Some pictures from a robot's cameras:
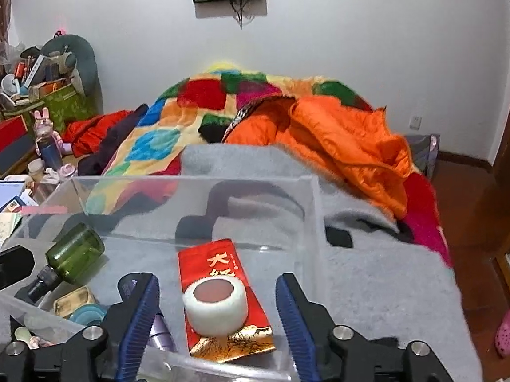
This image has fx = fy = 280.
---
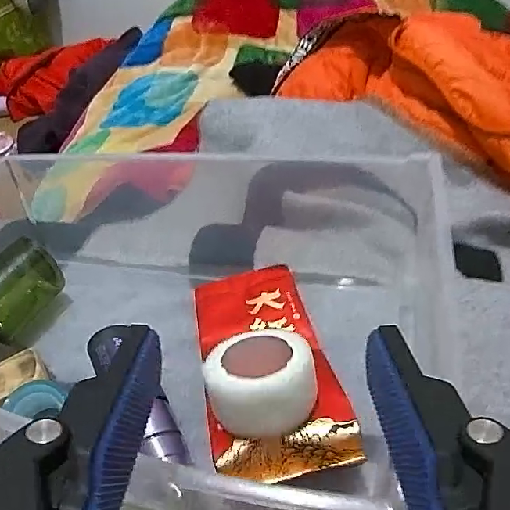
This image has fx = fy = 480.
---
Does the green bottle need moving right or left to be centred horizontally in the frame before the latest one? right
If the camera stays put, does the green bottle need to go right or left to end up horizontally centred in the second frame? right
